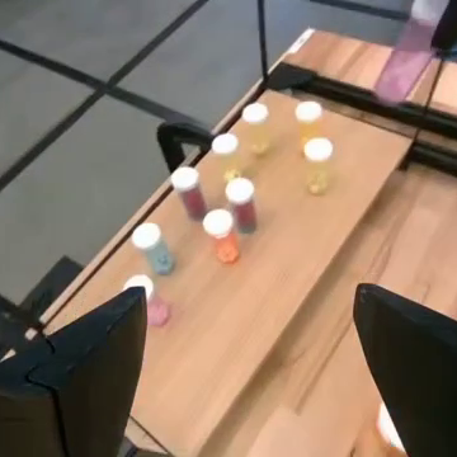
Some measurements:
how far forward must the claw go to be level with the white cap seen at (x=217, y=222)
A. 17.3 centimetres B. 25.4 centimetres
B. 25.4 centimetres
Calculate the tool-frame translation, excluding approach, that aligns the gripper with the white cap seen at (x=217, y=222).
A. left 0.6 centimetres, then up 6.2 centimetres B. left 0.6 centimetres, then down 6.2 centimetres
B. left 0.6 centimetres, then down 6.2 centimetres
